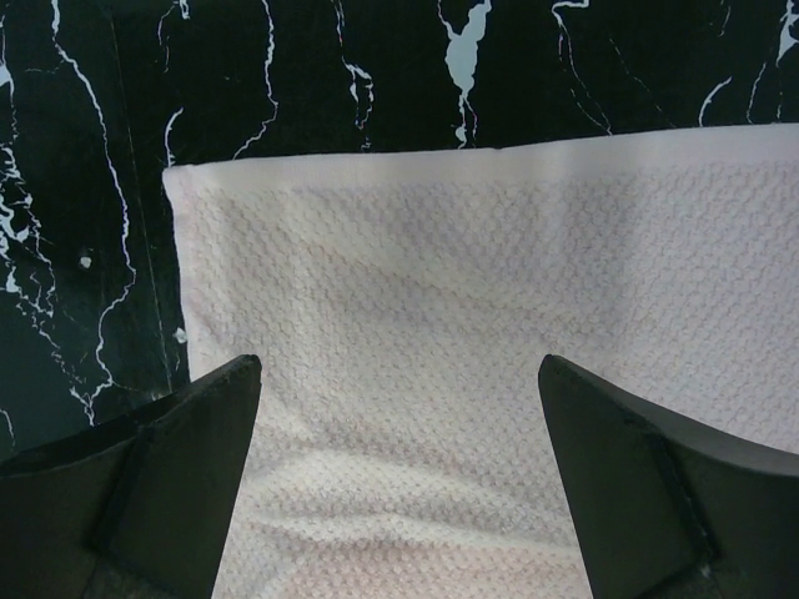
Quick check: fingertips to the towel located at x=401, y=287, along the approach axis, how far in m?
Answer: 0.044
